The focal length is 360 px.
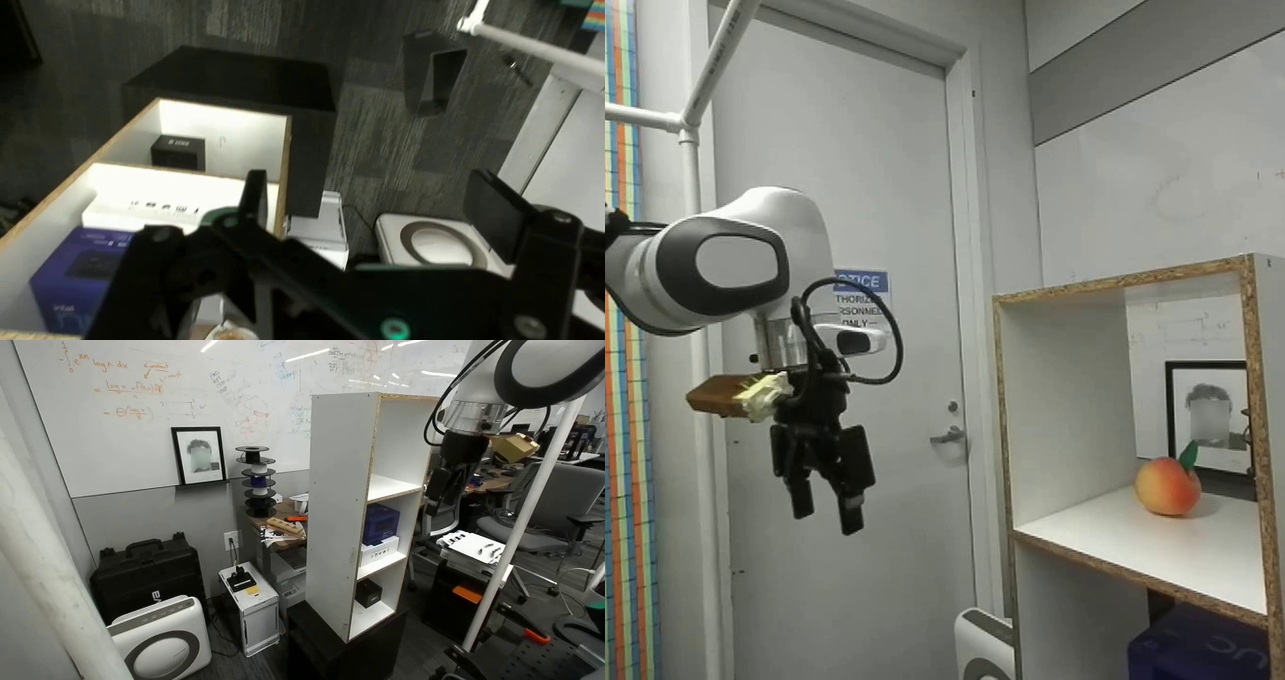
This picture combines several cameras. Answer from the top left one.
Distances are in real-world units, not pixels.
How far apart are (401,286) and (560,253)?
0.132 feet

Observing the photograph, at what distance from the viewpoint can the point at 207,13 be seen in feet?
3.822

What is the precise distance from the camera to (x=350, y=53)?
121.2 centimetres

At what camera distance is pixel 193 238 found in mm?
109

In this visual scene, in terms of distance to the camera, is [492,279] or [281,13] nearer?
[492,279]

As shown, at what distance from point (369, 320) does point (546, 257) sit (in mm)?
51

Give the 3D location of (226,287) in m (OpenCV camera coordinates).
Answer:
(-0.022, 0.035, 0.107)

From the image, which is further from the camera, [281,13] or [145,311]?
[281,13]

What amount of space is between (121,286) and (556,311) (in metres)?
0.095

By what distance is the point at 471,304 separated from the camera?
0.273ft

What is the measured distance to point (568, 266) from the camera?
0.085m

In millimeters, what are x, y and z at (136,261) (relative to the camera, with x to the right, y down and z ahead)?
(-43, 24, 95)

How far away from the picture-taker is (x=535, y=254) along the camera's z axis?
0.089 m

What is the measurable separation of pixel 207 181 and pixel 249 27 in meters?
0.766

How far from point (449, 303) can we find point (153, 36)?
1326mm

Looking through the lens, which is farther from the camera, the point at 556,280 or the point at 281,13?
the point at 281,13

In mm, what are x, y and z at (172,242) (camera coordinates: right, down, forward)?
(-37, 21, 103)

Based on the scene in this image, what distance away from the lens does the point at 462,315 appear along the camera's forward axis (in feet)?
0.262

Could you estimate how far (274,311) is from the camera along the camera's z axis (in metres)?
0.094

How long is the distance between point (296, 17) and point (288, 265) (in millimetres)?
1191

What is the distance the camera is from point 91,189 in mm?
586
